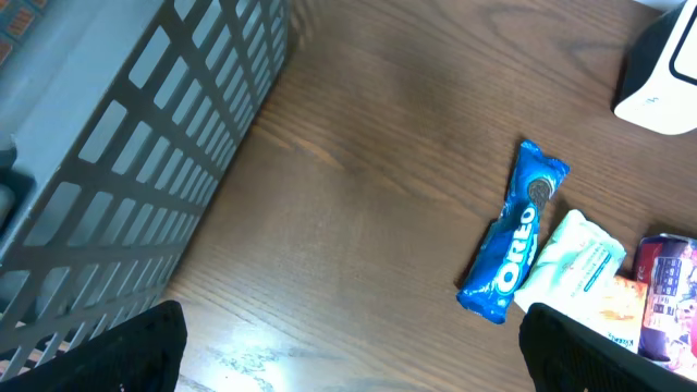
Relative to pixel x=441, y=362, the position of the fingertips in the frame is higher.
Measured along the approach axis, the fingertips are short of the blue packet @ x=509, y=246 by 21.7cm.
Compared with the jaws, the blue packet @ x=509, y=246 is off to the right.
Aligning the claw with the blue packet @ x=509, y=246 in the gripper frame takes 15.4cm right and 12.3cm down.
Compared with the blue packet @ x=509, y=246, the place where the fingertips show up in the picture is lower.
